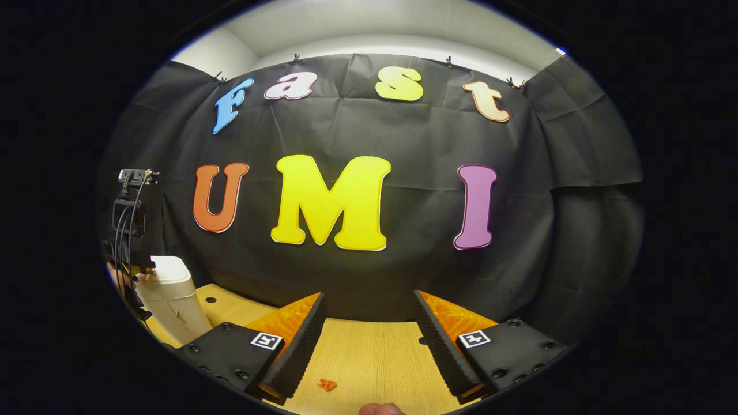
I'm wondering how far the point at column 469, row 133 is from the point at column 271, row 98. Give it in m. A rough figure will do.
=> about 0.76m
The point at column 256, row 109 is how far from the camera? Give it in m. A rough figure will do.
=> about 0.50m
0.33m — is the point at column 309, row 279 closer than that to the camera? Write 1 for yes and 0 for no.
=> 0
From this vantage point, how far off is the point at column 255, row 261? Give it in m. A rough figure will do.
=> about 0.51m
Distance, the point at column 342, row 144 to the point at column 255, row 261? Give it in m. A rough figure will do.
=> about 0.51m
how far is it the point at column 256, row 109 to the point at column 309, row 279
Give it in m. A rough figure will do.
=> about 0.74m
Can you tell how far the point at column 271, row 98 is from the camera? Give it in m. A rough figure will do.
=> about 0.51m
